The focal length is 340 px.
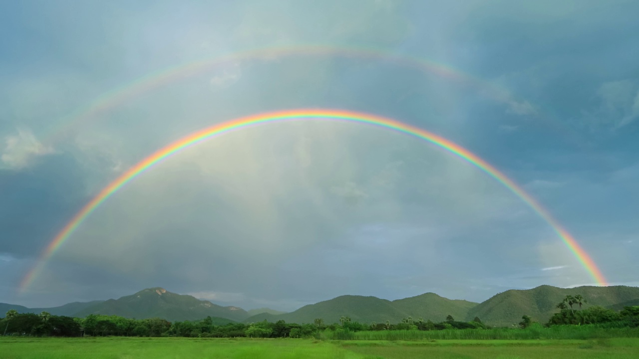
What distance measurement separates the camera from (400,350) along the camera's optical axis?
53344 millimetres

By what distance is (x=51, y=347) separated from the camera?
2136 inches

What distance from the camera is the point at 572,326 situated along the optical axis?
7944cm

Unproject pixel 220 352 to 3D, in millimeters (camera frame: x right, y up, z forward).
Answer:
(-12798, -22518, 44250)

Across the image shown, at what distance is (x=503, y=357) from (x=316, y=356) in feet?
70.4

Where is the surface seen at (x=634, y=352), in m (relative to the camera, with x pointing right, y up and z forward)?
(35.43, -19.53, 38.38)

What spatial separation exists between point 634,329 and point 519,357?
1965 inches

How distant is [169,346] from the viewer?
5575 centimetres

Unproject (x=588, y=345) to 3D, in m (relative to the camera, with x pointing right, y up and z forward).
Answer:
(41.60, -25.68, 52.75)

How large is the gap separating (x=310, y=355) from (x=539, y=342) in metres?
49.4

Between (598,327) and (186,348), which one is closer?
(186,348)

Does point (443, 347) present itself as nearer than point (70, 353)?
No

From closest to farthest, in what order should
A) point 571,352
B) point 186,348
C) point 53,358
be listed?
point 53,358 → point 571,352 → point 186,348

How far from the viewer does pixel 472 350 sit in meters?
49.3

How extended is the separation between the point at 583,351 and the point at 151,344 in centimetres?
6817

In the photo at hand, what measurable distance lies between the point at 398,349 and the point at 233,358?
1164 inches

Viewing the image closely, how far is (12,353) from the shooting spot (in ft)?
137

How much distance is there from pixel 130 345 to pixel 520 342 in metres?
72.5

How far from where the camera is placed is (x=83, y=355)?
129 feet

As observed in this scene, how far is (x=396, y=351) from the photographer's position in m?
52.3

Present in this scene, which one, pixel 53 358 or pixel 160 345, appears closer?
pixel 53 358

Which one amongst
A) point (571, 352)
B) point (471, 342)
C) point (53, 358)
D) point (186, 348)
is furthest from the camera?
point (471, 342)

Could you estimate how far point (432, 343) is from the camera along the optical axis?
233 ft
